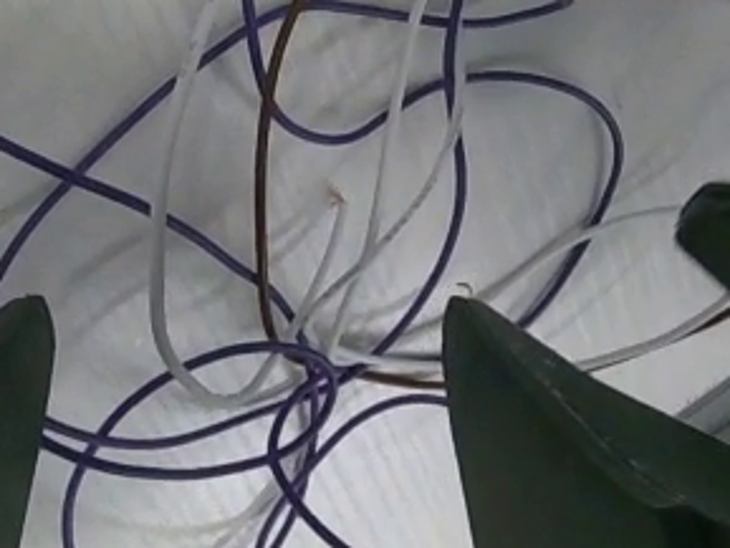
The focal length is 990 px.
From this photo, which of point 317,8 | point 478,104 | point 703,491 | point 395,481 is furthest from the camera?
point 395,481

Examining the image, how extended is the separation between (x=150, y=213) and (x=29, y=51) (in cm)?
3.5

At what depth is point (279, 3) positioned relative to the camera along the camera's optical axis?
0.164 meters

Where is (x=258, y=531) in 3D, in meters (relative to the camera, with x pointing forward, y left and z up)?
(0.205, 0.023, -0.053)

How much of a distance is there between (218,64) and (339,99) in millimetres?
24

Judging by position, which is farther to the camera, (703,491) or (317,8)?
(317,8)

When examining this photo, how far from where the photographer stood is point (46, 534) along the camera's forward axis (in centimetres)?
18.2

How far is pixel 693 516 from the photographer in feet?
0.244

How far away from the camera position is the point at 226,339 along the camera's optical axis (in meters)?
0.184

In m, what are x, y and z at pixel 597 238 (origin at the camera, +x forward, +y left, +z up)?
(0.214, -0.047, 0.008)

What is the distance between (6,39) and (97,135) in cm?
2.2

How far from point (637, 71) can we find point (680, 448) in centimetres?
12.6

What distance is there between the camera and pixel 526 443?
10.8cm

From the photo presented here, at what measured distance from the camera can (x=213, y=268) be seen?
0.177 m

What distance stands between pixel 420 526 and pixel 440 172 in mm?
82

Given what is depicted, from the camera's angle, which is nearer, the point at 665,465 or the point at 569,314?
the point at 665,465

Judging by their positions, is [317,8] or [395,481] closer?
[317,8]

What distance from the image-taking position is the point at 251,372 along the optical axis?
18.9cm

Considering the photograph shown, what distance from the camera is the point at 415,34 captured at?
0.177m

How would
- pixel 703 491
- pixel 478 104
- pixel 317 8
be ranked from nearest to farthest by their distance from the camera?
pixel 703 491
pixel 317 8
pixel 478 104

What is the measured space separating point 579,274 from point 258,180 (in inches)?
3.09

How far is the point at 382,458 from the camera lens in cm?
21.2

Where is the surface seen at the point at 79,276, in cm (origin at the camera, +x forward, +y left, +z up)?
(16.6, 5.0, -0.1)
